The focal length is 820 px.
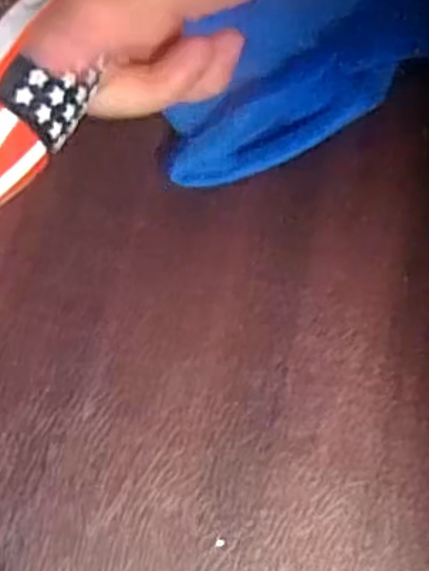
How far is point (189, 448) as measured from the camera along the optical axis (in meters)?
0.346

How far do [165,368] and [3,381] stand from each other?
70 mm

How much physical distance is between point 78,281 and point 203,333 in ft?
0.194

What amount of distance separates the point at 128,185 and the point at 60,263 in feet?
0.152

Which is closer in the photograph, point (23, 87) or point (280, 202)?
point (23, 87)

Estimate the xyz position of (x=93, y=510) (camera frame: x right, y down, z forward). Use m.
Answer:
(-0.049, 0.089, 0.339)

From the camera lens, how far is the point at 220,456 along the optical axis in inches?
13.57

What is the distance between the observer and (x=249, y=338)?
1.168 ft

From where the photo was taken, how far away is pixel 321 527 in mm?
339

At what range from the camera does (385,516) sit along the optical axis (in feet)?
1.117

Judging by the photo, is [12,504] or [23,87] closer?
[23,87]

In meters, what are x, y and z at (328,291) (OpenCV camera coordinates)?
(0.048, 0.002, 0.362)

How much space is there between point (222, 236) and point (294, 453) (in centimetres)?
9.4

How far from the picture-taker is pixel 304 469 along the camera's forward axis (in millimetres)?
344

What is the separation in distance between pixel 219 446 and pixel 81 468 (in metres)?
0.057

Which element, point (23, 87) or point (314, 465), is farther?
point (314, 465)

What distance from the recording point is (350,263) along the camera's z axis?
0.366 meters

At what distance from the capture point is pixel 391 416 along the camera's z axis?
0.350 meters

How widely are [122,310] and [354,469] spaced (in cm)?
11.3

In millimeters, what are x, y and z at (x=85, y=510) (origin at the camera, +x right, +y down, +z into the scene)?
(-52, 89, 339)

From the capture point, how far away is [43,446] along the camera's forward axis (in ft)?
1.131
